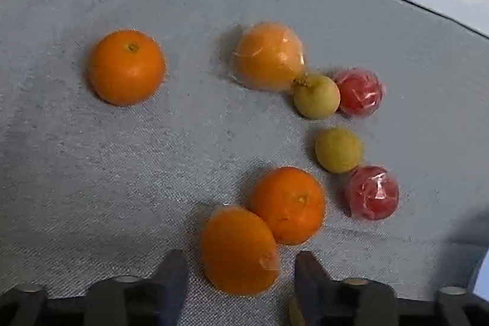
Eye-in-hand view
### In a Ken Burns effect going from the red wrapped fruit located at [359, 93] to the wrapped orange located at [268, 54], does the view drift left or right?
left

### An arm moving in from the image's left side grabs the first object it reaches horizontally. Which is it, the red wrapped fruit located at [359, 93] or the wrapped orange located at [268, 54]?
the wrapped orange

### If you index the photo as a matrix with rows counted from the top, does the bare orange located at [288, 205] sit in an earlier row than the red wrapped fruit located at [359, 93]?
no

